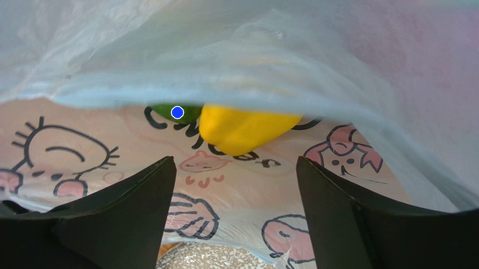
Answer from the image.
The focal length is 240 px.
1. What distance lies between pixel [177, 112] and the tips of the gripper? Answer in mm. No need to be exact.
Pixel [177, 112] is 82 mm away.
